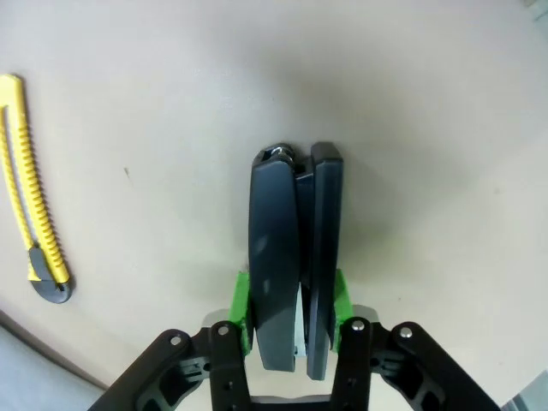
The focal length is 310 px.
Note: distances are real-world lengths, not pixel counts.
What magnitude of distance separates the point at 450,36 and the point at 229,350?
0.162 m

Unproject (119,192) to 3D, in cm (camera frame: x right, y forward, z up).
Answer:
(-7.9, 14.4, 0.9)

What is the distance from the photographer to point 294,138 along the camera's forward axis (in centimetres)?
13.4

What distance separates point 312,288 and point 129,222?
9.9 cm

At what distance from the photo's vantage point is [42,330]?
0.624 feet

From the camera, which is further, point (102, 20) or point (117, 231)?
point (117, 231)

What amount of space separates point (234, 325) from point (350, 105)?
10.3 centimetres

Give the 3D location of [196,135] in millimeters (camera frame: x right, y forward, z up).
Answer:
(-35, 133, 34)

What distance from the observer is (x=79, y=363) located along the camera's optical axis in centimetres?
20.3

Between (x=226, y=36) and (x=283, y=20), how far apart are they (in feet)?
0.083

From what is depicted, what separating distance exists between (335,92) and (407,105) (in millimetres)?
34

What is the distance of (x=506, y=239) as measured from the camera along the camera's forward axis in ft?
0.506

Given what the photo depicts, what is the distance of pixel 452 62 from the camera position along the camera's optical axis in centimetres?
11.7

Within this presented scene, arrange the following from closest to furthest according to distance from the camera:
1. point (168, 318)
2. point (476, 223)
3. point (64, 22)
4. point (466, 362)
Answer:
point (64, 22)
point (476, 223)
point (168, 318)
point (466, 362)

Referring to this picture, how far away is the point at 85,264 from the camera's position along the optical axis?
16.2 centimetres

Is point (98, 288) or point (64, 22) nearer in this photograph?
point (64, 22)

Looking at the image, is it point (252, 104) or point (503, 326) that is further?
point (503, 326)

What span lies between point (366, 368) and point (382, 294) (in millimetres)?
94

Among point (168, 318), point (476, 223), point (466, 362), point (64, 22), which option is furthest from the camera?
point (466, 362)

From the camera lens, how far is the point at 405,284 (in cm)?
16.5

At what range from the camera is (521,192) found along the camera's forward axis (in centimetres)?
14.2

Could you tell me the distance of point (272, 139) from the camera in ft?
0.439

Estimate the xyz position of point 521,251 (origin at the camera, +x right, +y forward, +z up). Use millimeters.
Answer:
(164, 158, -27)
